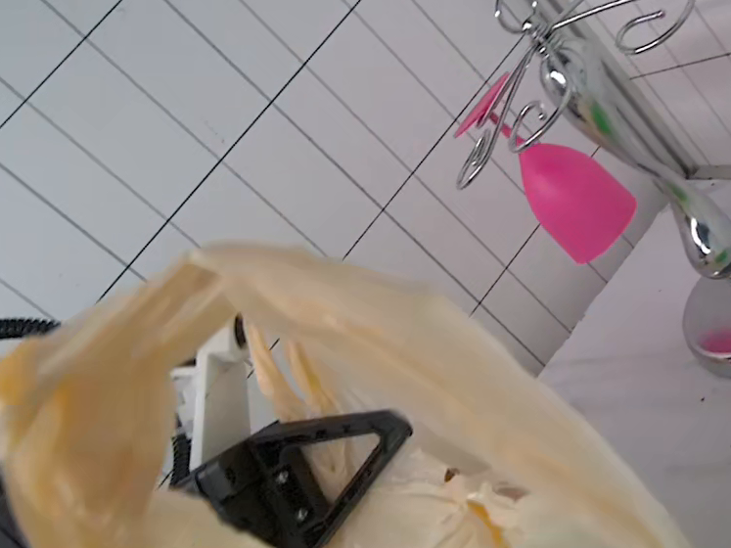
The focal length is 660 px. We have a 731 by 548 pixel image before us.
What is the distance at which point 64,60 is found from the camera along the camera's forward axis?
0.713m

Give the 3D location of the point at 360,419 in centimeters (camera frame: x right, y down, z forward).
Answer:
(0.0, 7.2, 36.0)

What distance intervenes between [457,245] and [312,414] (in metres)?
0.470

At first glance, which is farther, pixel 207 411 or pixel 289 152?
pixel 289 152

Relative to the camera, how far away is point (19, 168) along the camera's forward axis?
2.363 feet

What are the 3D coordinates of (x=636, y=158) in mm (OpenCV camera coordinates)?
(217, -86, 492)

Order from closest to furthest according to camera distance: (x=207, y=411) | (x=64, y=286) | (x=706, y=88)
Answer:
(x=207, y=411)
(x=706, y=88)
(x=64, y=286)

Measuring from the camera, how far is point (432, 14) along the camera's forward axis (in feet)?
2.490

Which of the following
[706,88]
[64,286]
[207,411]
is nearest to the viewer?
[207,411]

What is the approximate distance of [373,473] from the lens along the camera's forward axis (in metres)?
0.358

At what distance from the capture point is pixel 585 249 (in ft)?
1.931

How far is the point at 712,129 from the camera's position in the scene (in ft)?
2.304

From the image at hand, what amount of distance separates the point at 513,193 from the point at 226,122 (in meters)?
0.342

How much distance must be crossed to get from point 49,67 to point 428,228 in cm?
41.7

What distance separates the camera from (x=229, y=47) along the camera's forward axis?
733 millimetres

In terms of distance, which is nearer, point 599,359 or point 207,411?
point 207,411

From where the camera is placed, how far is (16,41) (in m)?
0.704

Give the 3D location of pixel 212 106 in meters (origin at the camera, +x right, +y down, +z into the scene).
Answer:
(-0.156, -0.169, 0.739)

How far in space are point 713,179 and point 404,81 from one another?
0.392m

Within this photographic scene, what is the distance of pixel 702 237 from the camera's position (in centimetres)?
51.8

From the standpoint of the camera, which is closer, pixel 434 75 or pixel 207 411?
pixel 207 411

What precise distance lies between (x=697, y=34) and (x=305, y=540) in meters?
0.569

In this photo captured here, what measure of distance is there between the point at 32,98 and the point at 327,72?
28.8 centimetres
